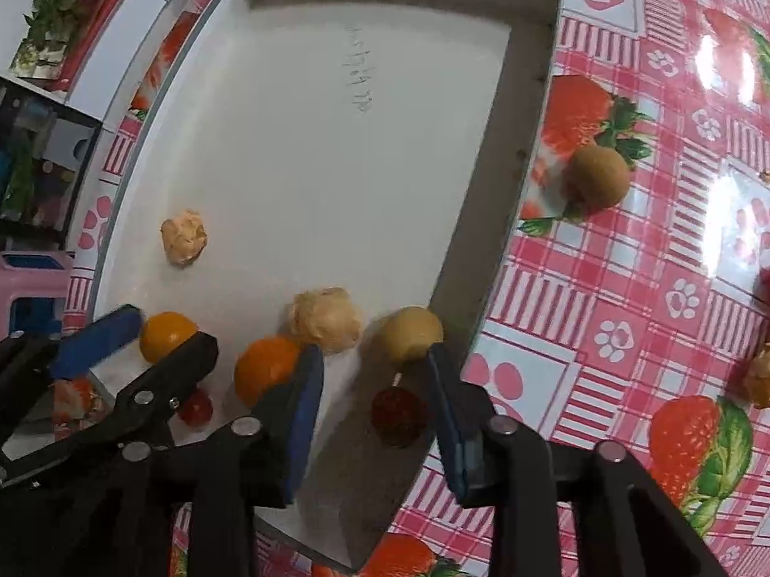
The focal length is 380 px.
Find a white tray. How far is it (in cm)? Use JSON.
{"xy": [345, 116], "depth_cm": 18.2}
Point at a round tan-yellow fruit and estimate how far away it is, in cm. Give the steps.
Position in the image: (412, 328)
Endpoints: (387, 353), (433, 313)
Apparent size = √((433 − 387)² + (353 − 313)²) = 61 px
True size ≈ 2.3 cm
Depth = focal length × true size / apparent size = 380 × 2.3 / 61 = 14.3 cm
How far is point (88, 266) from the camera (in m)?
0.204
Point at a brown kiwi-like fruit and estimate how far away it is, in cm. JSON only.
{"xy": [598, 174], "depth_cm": 12.8}
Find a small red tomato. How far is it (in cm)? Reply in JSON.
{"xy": [197, 410], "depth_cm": 17.5}
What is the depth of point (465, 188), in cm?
16.1
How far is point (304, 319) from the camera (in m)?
0.150
